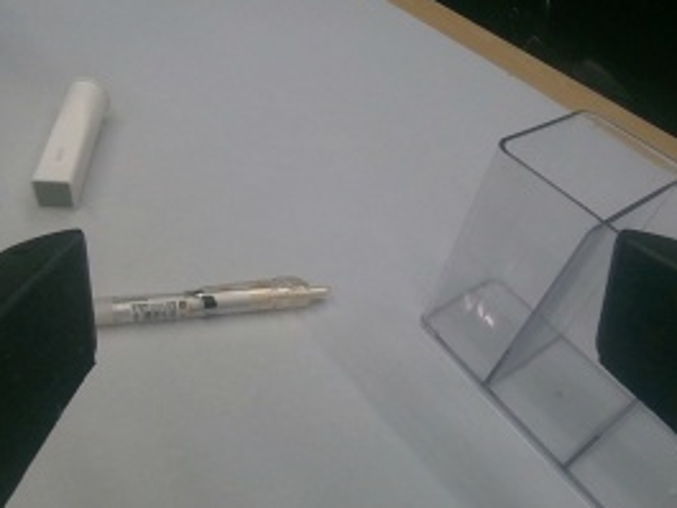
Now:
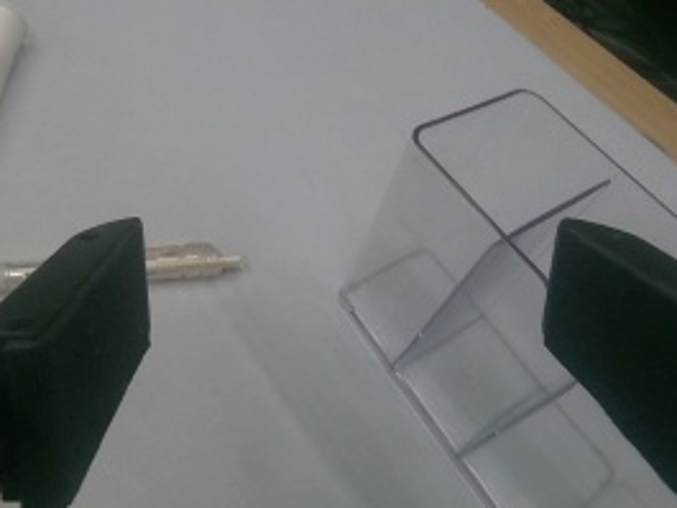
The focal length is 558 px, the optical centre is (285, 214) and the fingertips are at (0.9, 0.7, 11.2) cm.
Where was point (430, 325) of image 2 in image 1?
[513, 346]
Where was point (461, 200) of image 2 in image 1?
[556, 193]
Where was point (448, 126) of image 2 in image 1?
[528, 138]
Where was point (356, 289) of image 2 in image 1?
[437, 315]
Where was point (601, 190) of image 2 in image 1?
[674, 187]
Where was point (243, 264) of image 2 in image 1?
[329, 296]
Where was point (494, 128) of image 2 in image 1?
[565, 142]
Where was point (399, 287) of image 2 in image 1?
[477, 313]
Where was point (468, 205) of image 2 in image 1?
[563, 197]
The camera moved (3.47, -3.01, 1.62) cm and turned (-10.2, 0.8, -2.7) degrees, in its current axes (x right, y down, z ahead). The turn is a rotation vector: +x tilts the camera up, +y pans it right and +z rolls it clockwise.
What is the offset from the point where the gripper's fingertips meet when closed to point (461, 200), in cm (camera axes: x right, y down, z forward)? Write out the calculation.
In image 1: (556, 193)
Lens distortion: small
With the camera's turn undone = (556, 193) rotated by (10.2, -0.8, 2.7) degrees = (555, 105)
Parallax in y = 105 − 200 = -95 px
Pixels from centre = 105 − 214 = -109 px
Depth = (focal length × move down − pixels from centre × move ahead) ÷ parallax = (558 × (-3.01) − (-109) × 1.62) ÷ (-95) = (-1679.58 − (-176.58)) ÷ (-95) = -1503 ÷ (-95) = 15.8 cm
Right of the camera = (x − centre x) × depth ÷ focal length = (461 − 285) × 15.8 ÷ 558 = 5.0 cm
Down from the camera = (y − centre y) × depth ÷ focal length = (200 − 214) × 15.8 ÷ 558 = -0.4 cm
Offset = (right, down, depth) − fingertips = (5.0, -0.4, 15.8) − (0.9, 0.7, 11.2) = (4.1, -1.1, 4.6) cm
Would the fingertips close on that exact spot? no
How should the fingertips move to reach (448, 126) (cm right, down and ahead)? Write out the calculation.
In image 1: (528, 138)
Lens distortion: small
With the camera's turn undone = (528, 138) rotated by (10.2, -0.8, 2.7) degrees = (534, 46)
Parallax in x = 534 − 448 = 86 px
Pixels from centre = 534 − 285 = 249 px
Depth = (focal length × move right − pixels from centre × move ahead) ÷ parallax = (558 × 3.47 − 249 × 1.62) ÷ 86 = (1936.26 − 403.38) ÷ 86 = 1532.88 ÷ 86 = 17.8 cm
Right of the camera = (x − centre x) × depth ÷ focal length = (448 − 285) × 17.8 ÷ 558 = 5.2 cm
Down from the camera = (y − centre y) × depth ÷ focal length = (126 − 214) × 17.8 ÷ 558 = -2.8 cm
Offset = (right, down, depth) − fingertips = (5.2, -2.8, 17.8) − (0.9, 0.7, 11.2) = (4.3, -3.5, 6.6) cm
Would the fingertips close on that exact spot? no
